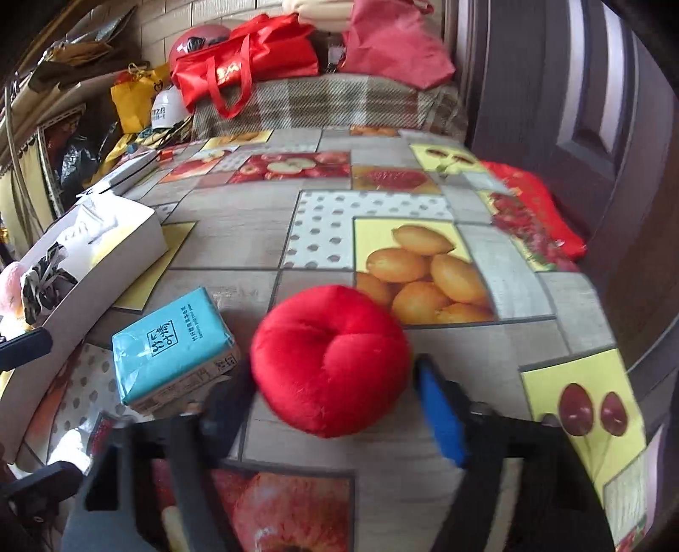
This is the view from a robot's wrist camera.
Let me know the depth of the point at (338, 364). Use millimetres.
90
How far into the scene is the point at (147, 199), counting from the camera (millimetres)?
298
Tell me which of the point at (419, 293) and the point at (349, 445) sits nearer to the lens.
point at (349, 445)
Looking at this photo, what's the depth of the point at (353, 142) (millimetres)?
406
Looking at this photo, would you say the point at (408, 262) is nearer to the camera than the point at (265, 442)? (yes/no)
no
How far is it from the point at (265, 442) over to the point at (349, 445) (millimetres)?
41
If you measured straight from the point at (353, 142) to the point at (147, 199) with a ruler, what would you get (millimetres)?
351
